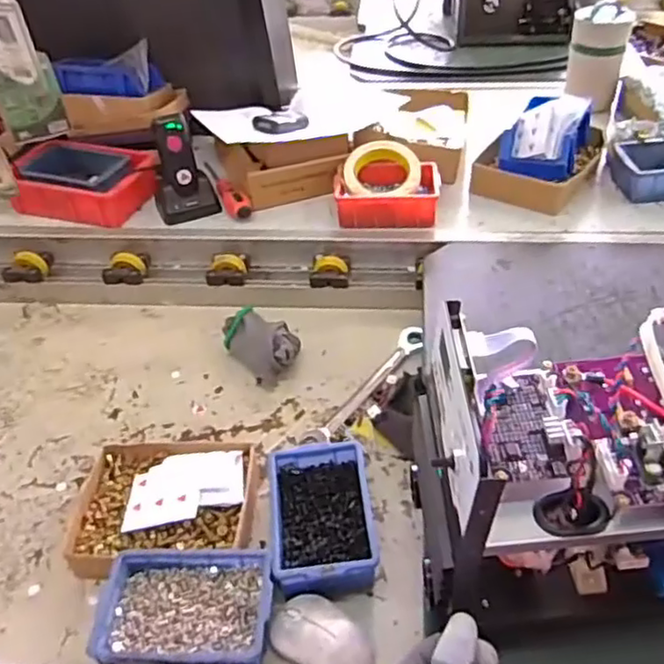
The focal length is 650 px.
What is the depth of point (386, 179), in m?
0.892
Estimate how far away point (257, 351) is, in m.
0.814
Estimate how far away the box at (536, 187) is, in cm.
97.4
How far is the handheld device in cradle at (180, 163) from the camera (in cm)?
94.0
